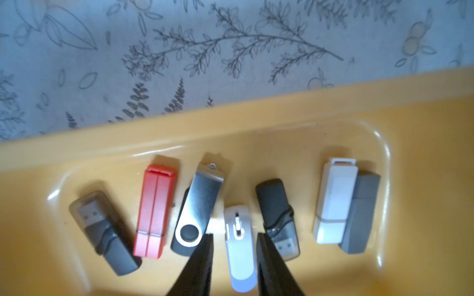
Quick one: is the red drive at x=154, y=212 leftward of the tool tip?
yes

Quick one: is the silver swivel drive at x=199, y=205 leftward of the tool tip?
yes

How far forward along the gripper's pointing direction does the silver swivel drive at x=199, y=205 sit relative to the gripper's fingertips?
1.0 centimetres

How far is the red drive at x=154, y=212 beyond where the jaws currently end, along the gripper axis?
1.0 centimetres

